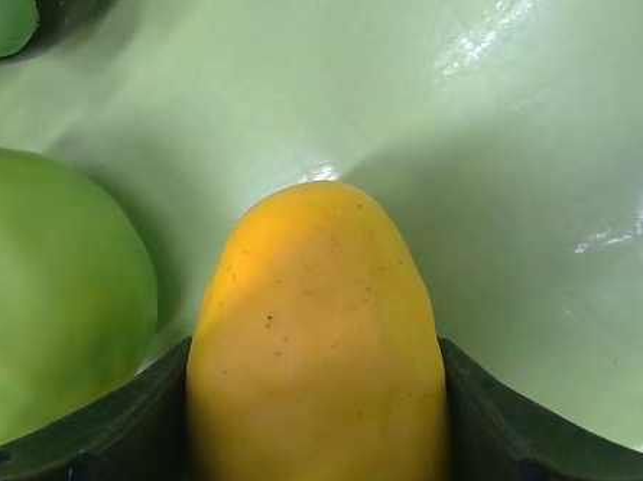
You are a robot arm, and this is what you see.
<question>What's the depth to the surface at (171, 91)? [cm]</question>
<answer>Roughly 16.7 cm.</answer>
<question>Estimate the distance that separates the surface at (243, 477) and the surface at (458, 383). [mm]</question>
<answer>Roughly 42 mm.</answer>
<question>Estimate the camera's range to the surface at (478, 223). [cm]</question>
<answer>Roughly 15.1 cm.</answer>
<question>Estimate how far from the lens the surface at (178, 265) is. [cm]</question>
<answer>Roughly 17.6 cm.</answer>
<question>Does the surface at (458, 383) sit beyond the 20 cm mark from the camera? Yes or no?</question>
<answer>No.</answer>
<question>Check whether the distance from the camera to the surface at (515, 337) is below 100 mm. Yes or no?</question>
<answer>No.</answer>
